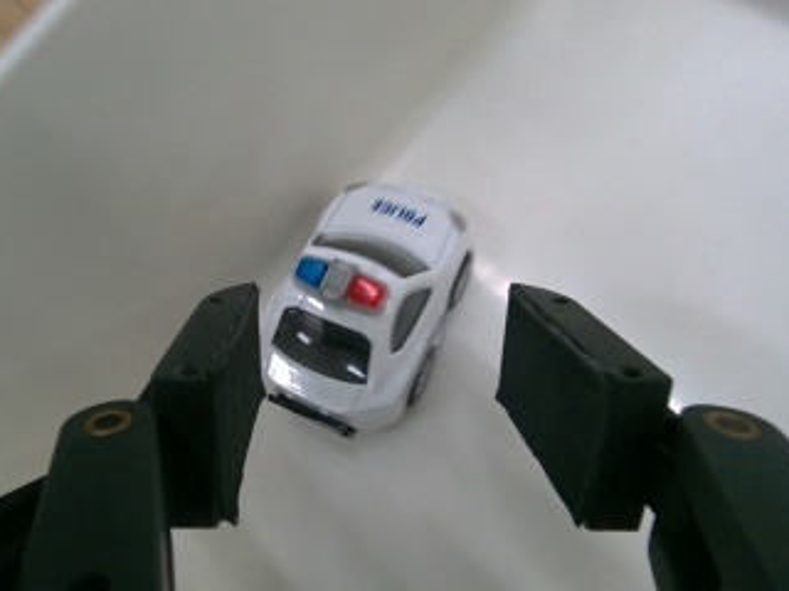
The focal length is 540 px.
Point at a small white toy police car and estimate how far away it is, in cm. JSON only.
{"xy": [353, 313], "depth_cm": 12.2}
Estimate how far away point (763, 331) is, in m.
0.13
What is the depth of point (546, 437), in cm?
8.5
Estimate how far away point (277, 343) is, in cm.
12.7
